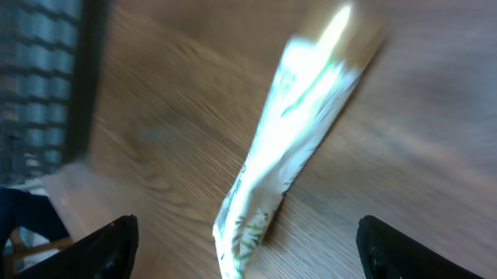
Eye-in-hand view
The TCP must translate sideways to align with the crinkled pale-green packet, by 2 inches right.
To be level with the crinkled pale-green packet, the gripper must still advance 3 inches.
